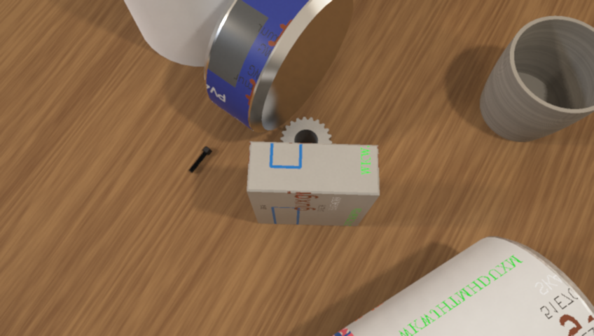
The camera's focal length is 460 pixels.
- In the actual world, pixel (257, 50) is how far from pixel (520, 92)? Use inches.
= 5.0
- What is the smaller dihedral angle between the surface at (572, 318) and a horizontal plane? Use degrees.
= 1
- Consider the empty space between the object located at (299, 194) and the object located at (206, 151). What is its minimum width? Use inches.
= 1.3
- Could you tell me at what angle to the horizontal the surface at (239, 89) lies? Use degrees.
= 61
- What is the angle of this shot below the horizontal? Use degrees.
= 72
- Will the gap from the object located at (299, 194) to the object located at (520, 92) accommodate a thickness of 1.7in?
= Yes
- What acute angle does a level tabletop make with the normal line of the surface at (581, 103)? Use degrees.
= 5
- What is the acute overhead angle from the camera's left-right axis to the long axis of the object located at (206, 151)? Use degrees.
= 56
